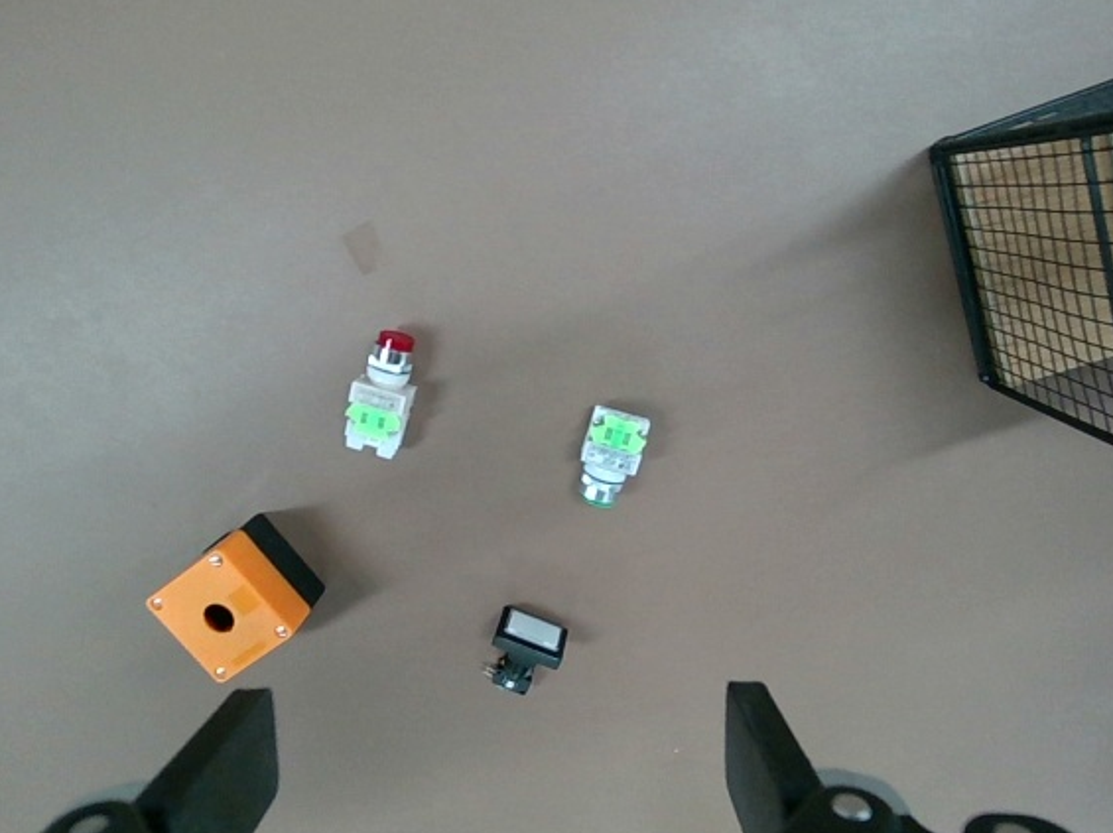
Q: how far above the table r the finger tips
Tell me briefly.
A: To bring its tips level with the table, the hand must descend 35.7 cm.
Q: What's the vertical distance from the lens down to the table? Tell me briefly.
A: The camera is 49.6 cm above the table.
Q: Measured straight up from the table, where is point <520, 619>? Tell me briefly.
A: Measured up from the table, point <520, 619> is at 1.5 cm.
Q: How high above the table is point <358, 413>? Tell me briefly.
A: Relative to the table, the height of point <358, 413> is 2.6 cm.
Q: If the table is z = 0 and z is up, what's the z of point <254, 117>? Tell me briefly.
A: Point <254, 117> is 0.0 cm above the table.
